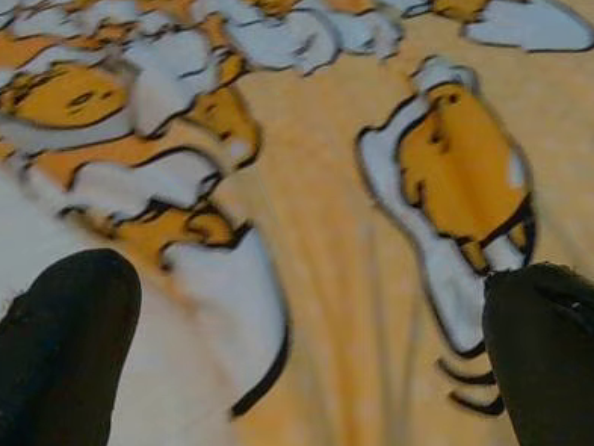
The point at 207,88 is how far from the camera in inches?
20.8

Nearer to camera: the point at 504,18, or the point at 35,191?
point at 35,191

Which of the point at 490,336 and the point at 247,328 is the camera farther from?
point at 247,328

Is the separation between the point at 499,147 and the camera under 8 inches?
no

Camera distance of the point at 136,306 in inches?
4.1

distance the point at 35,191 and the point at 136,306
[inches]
15.2

